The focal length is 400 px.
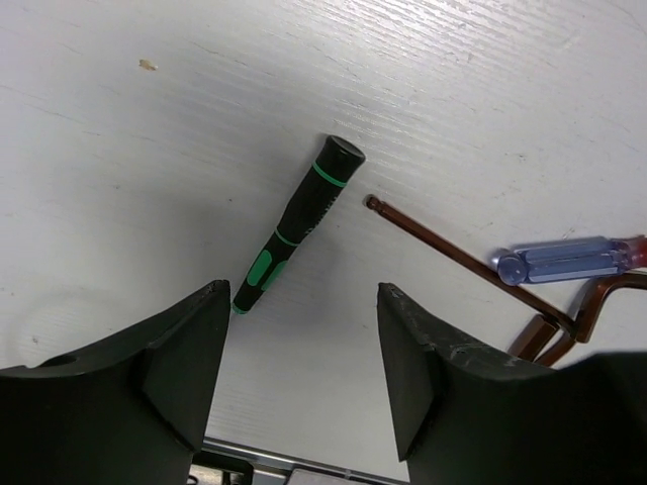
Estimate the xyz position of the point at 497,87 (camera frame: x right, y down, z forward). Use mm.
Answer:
(73, -63, 157)

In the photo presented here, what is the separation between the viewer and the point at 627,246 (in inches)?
7.22

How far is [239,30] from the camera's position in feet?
0.487

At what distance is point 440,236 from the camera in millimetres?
187

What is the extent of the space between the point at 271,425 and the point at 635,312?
0.713ft

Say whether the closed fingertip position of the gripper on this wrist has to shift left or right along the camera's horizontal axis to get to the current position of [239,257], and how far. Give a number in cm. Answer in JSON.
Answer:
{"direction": "left", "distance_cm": 3.2}

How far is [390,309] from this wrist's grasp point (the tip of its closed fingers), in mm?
40

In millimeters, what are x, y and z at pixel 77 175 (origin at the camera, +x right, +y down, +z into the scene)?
(-106, -32, 175)

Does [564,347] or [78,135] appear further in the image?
[564,347]

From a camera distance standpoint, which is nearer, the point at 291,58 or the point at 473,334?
the point at 291,58

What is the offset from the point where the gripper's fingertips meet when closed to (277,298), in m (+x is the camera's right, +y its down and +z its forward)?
(-0.014, 0.010, 0.055)

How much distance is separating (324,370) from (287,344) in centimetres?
2.8

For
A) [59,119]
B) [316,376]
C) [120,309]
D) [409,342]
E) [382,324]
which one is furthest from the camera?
[316,376]

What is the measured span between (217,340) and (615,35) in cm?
18.4

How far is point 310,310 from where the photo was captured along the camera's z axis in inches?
8.20

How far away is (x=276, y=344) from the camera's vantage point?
0.718 ft

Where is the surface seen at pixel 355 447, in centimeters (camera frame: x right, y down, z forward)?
(2.6, 13.2, 26.0)

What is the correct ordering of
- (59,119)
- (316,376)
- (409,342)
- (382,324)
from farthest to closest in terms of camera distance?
(316,376) > (59,119) > (382,324) > (409,342)

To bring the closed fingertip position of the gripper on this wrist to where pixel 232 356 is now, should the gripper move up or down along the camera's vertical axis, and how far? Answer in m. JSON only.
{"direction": "down", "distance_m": 0.045}

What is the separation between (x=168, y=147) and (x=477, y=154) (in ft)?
0.435

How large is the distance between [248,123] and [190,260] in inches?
2.88

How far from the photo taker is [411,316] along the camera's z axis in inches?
4.18

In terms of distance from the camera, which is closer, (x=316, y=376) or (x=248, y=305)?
(x=248, y=305)

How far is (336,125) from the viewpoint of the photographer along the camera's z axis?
16.4cm

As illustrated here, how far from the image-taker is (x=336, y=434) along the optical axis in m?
0.254

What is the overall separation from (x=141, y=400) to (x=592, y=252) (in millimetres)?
198

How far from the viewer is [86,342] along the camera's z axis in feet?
0.720
